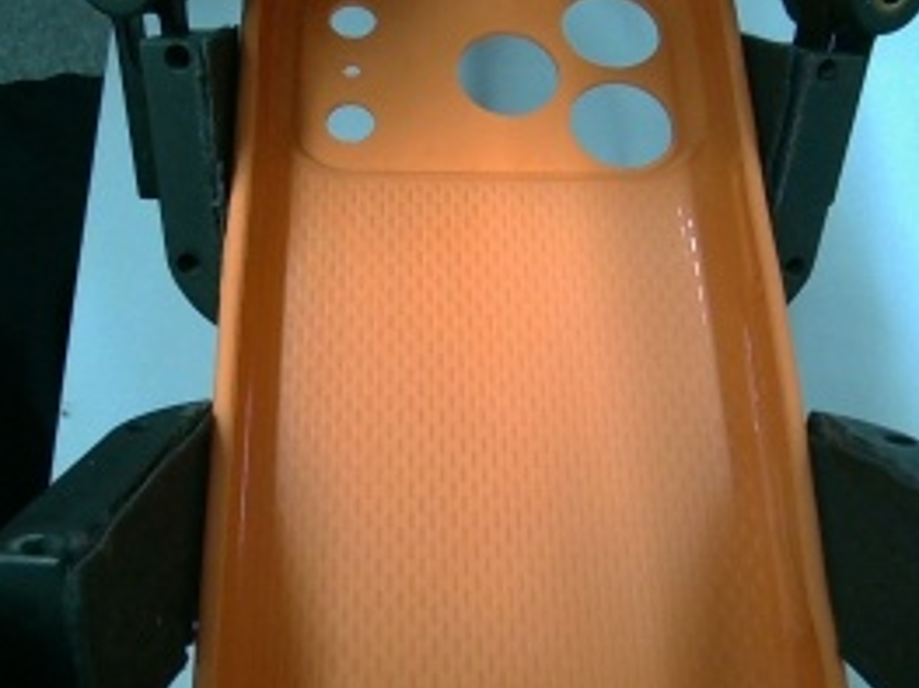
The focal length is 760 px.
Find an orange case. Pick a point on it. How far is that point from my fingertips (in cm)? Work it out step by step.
Where the fingertips would meet: at (489, 435), depth ≈ 11.2 cm
Orange case: at (518, 612), depth ≈ 8.7 cm
Ahead = object depth − fingertip depth = 8.7 − 11.2 = -2.5 cm
Right of the fingertips ≈ 0.1 cm
Down from the fingertips ≈ 1.9 cm
Distance = √(ahead² + right² + down²) = √((-2.5)² + 0.1² + 1.9²) = 3.1 cm
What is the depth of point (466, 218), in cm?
10.4
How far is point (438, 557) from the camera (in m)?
0.088
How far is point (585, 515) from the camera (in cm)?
9.0
